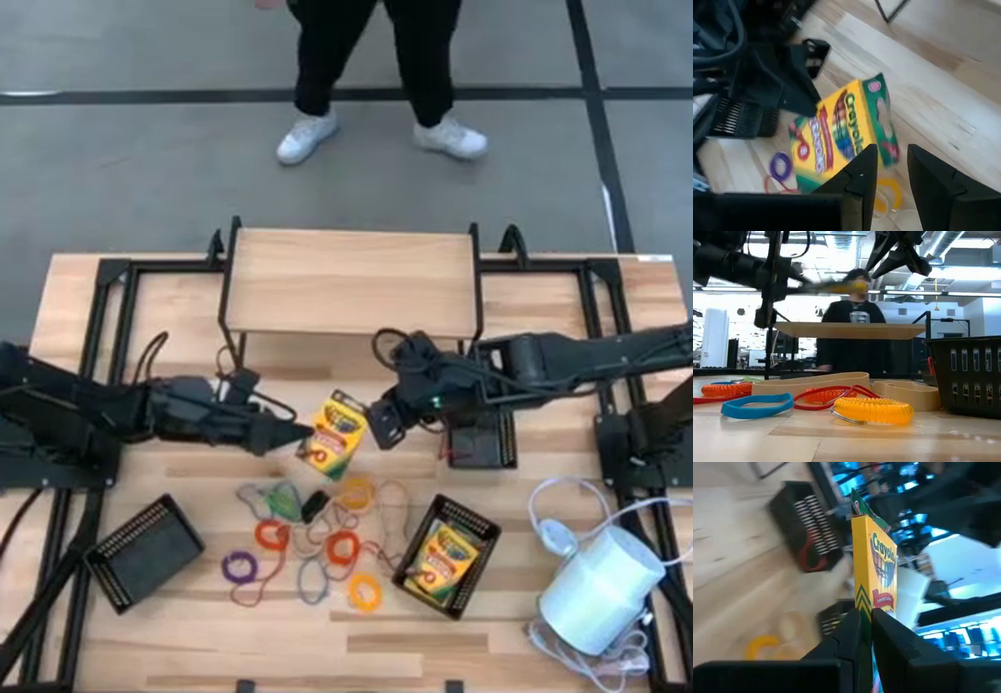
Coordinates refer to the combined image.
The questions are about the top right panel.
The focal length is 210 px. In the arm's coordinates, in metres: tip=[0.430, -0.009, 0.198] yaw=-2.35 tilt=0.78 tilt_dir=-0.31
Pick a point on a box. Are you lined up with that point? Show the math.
Box: at (841, 131)
Where the gripper would land, going straight down: (942, 173)
Offset right in the image ≈ -0.050 m
Offset up in the image ≈ 0.022 m
Image right, in the arm's axes = (cos(yaw), sin(yaw)) = (cos(-2.35), sin(-2.35)) = (-0.703, -0.711)
Image up, in the arm's axes = (-sin(yaw), cos(yaw)) = (0.711, -0.703)
Move = offset right · image right + offset up · image up = -0.050 · (-0.703, -0.711) + 0.022 · (0.711, -0.703) = (0.051, 0.020) m
Target = tip + move = (0.430, -0.009) + (0.051, 0.020) = (0.481, 0.011) m
Length of the move = √(0.051² + 0.020²) = 0.055 m
Lined up (within 0.02 m)? 0.055 ≥ 0.02, so no
